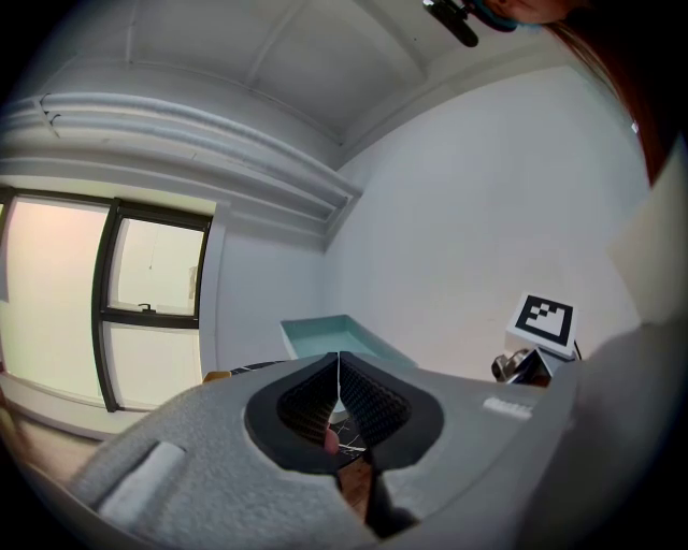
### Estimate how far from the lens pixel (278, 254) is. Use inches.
Pixel (278, 254) sits 51.7 in from the camera.

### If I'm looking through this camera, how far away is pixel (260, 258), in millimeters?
From the viewpoint of this photo, pixel (260, 258) is 1206 mm away.

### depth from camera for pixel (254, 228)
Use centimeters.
Seen from the camera, pixel (254, 228) lies at a depth of 118.9 cm.

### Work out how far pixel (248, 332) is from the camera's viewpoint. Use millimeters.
In camera coordinates, pixel (248, 332) has a depth of 1068 mm.

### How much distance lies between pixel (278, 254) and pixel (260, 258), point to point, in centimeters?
The straight-line distance between pixel (278, 254) and pixel (260, 258) is 16.2 cm.

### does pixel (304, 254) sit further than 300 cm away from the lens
no

